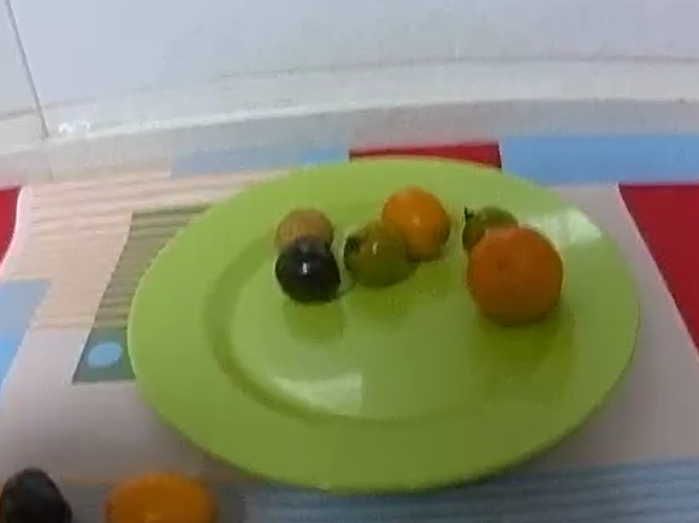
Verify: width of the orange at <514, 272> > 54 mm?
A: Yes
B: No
B

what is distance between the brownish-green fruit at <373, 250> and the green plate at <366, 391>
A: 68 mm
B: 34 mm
A

